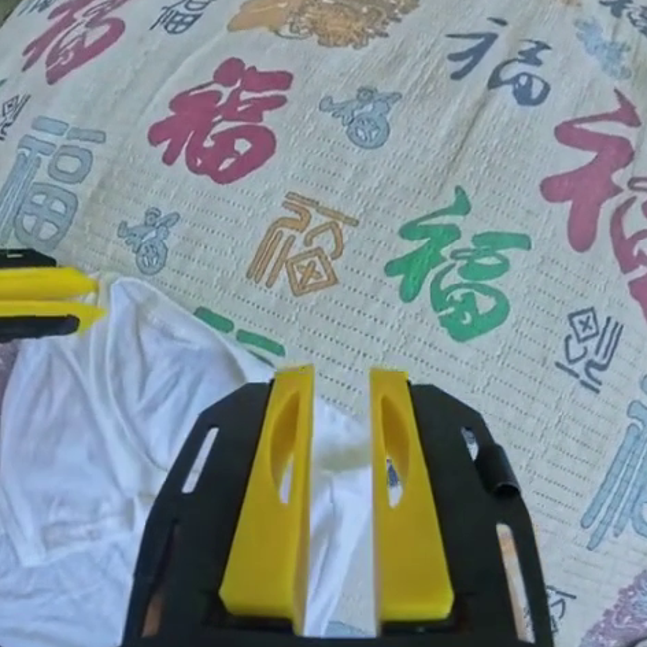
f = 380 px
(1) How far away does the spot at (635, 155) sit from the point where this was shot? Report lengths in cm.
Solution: Roughly 27.7 cm
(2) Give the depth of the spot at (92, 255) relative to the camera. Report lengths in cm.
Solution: Roughly 30.8 cm
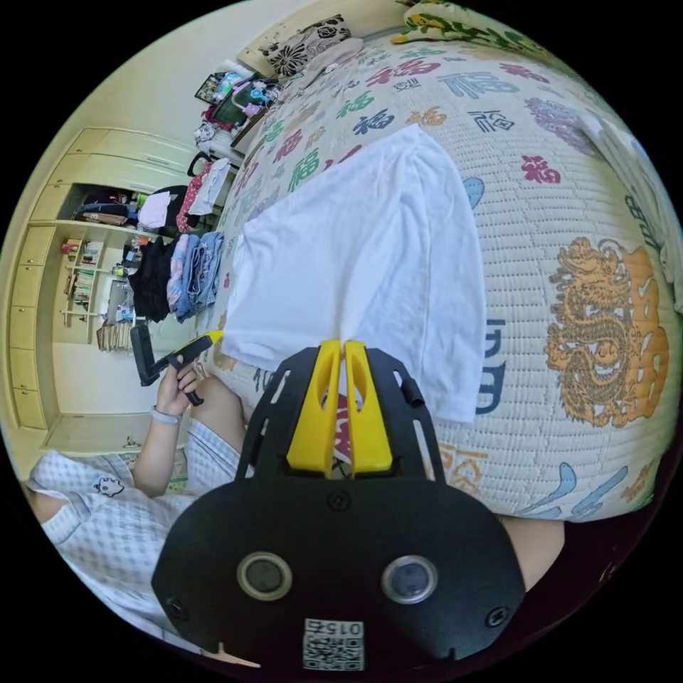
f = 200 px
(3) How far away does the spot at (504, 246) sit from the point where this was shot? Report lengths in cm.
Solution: Roughly 12.6 cm
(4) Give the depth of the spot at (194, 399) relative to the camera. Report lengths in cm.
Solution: Roughly 34.3 cm
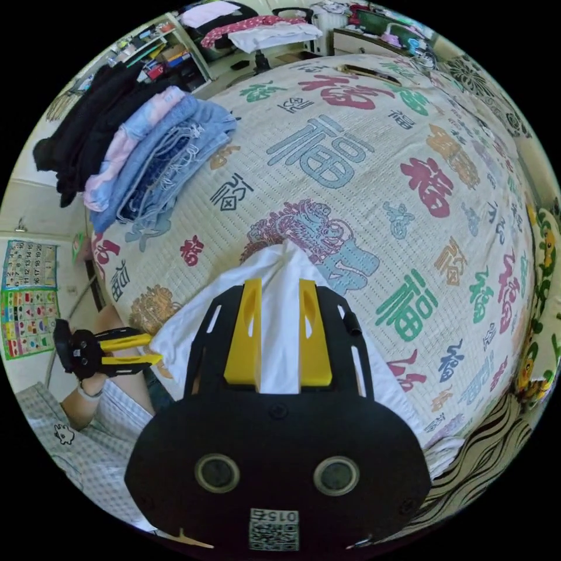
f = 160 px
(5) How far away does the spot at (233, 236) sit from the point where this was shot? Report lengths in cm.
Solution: Roughly 22.5 cm
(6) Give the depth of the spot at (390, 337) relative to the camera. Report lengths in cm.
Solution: Roughly 19.4 cm
